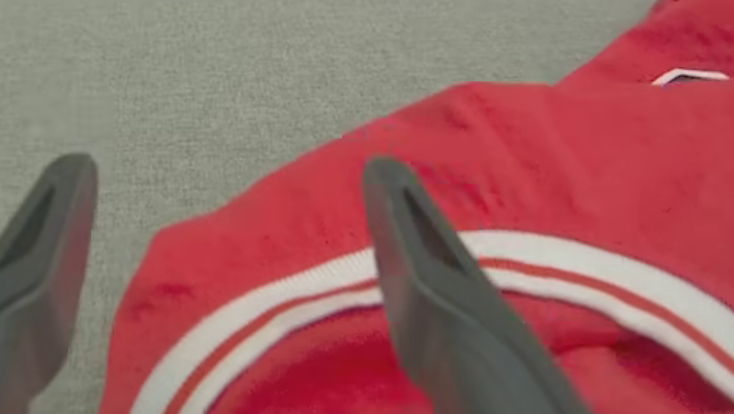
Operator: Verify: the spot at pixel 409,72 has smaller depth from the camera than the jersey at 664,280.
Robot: no
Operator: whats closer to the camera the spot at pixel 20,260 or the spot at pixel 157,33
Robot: the spot at pixel 20,260
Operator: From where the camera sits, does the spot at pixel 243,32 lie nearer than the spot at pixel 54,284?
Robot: no
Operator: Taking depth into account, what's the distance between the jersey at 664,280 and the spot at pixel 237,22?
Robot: 0.213 metres
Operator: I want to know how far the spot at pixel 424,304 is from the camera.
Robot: 0.082 metres
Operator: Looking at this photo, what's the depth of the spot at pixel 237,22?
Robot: 0.301 metres
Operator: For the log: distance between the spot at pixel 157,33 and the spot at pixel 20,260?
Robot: 0.227 metres
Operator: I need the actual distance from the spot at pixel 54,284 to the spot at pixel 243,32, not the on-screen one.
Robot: 0.230 metres
